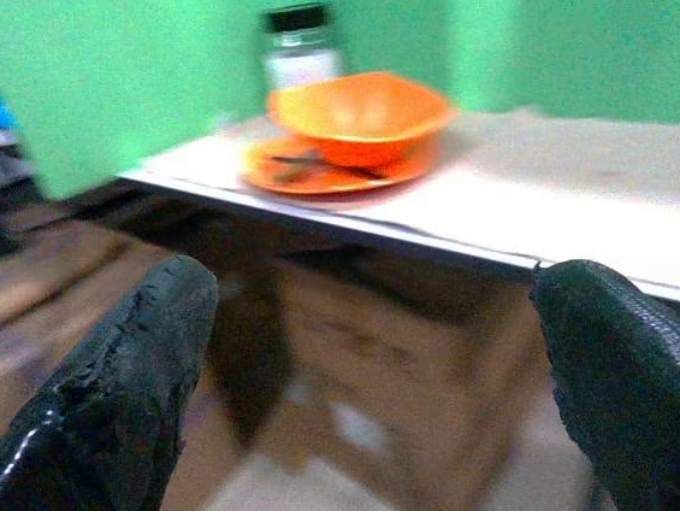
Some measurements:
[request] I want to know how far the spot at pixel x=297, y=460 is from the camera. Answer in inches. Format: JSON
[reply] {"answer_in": 38.8}
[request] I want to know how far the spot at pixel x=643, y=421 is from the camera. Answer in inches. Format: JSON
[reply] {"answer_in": 2.6}
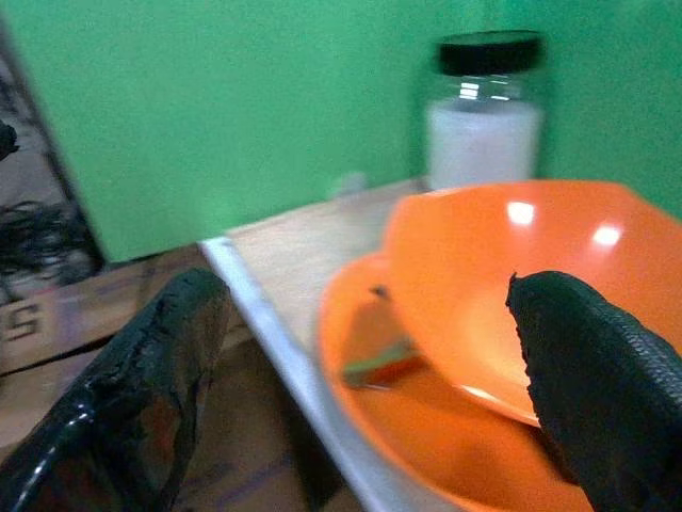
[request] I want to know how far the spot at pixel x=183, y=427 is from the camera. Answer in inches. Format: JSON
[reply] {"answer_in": 2.8}
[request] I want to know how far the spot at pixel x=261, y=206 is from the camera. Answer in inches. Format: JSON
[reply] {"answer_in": 17.8}
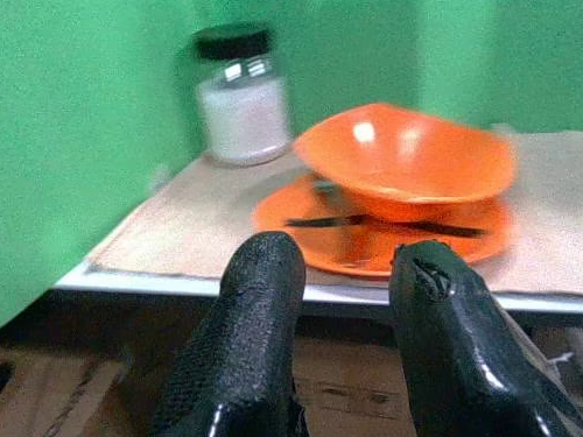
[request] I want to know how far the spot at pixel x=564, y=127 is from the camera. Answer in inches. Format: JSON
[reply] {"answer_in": 22.9}
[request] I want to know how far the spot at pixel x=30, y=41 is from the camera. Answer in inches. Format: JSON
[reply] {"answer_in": 15.5}
